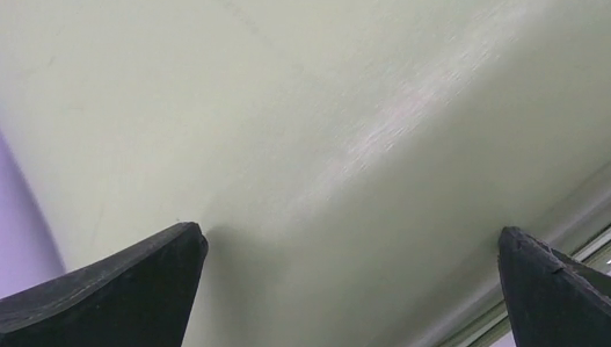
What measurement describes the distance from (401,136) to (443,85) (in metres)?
0.021

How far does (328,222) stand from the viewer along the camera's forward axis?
172 mm

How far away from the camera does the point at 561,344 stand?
0.094m

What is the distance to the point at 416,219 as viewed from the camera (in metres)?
0.166

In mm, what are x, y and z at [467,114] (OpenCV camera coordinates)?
(51, -19, 153)

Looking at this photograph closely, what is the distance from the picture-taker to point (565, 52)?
0.465ft

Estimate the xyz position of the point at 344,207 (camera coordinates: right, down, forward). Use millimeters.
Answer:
(14, 11, 170)

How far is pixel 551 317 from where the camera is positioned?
10.0cm

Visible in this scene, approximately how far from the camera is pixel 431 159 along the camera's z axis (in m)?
0.159

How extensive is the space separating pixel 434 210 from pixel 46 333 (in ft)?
0.383

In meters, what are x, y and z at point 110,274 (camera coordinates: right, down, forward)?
(-0.039, 0.020, 0.106)

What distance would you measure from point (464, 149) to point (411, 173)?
19 mm

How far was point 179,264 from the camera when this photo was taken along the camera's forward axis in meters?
0.137

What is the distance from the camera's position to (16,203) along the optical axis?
510mm

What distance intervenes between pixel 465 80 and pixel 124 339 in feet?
0.381

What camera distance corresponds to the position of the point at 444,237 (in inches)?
6.55
